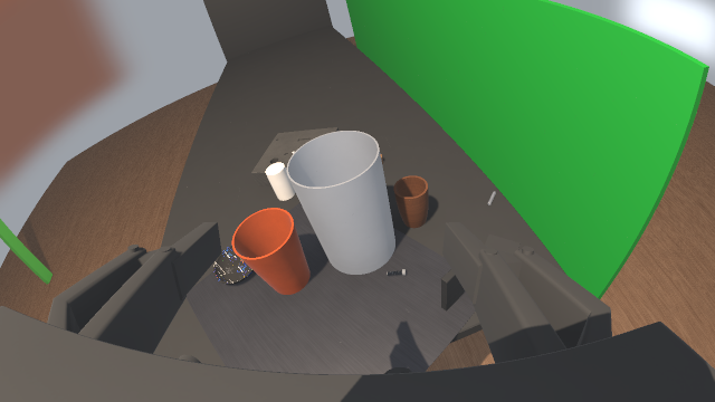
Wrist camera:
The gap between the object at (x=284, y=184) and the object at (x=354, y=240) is 0.144 meters.
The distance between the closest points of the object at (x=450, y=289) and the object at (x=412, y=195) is 0.123 meters.
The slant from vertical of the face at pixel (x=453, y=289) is 0°.
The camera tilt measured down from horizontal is 42°.
